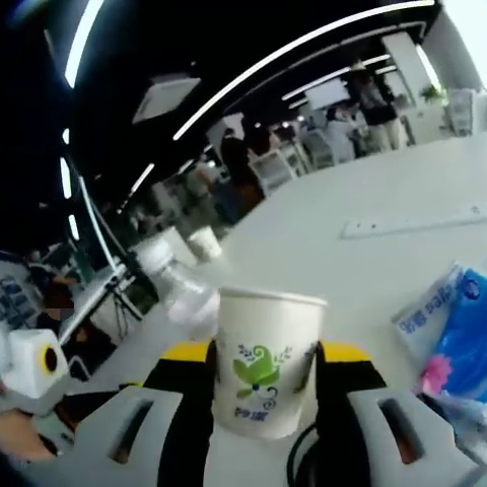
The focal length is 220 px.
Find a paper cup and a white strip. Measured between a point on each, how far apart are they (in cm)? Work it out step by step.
Paper cup: pixel (204, 242), depth ≈ 59.6 cm
White strip: pixel (260, 63), depth ≈ 279.5 cm
Gap across the image ≈ 330.2 cm
Depth gap = 279.5 − 59.6 = 219.9 cm
Straight-line distance = √(gap across the image² + depth gap²) = √(330.2² + 219.9²) = 396.7 cm
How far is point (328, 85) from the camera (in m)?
2.360
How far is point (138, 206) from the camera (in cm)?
408.2
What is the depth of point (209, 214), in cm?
450.8
